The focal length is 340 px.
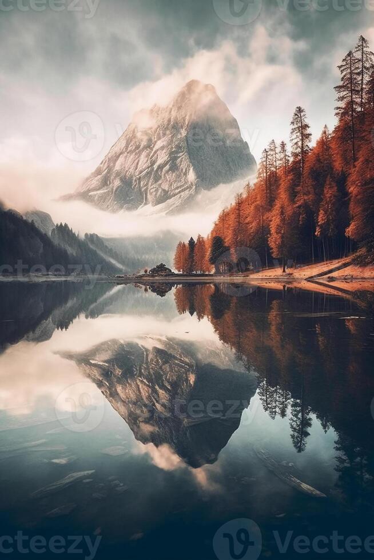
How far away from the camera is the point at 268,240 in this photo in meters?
54.3

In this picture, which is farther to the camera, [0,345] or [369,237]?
[369,237]

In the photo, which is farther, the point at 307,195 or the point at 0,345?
the point at 307,195

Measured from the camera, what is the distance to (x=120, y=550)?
2.61m

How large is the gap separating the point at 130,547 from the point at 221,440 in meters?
2.04

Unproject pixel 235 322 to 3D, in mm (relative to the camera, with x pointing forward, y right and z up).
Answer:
(13836, 1983, -1705)

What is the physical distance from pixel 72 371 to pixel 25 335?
5540mm

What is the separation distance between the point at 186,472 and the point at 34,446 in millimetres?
2080

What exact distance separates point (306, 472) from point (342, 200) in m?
45.8

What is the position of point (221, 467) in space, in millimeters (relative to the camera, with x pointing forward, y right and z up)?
(3768, 382, -2075)

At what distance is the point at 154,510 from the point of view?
10.0 ft

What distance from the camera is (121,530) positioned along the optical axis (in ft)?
9.34

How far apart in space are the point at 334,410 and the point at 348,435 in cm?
77

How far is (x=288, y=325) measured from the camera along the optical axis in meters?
12.7

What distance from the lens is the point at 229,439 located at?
449 centimetres

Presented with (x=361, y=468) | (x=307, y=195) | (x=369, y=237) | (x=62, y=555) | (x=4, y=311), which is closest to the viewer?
(x=62, y=555)

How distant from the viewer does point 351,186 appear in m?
36.4

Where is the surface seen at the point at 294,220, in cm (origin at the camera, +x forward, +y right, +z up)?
(5003, 1581, 877)

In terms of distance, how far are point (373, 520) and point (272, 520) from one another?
2.72ft

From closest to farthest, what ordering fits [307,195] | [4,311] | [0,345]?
1. [0,345]
2. [4,311]
3. [307,195]

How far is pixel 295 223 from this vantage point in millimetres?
50125

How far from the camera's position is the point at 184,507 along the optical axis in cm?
307
